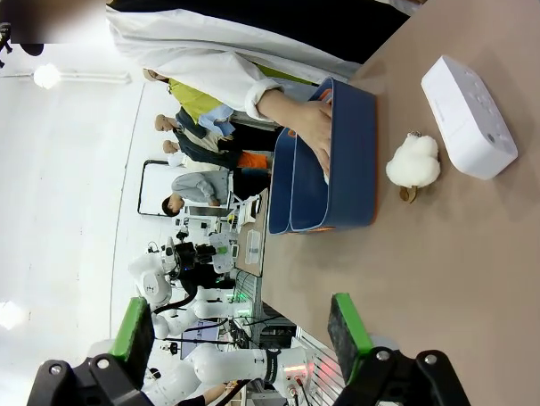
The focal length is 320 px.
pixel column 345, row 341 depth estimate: 4.1 inches
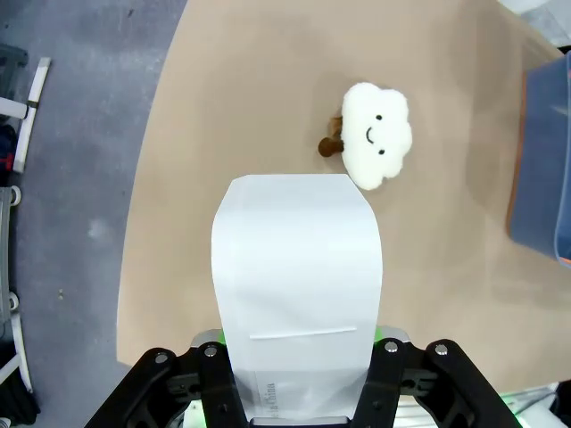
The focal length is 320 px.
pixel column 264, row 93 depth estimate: 11.7 inches
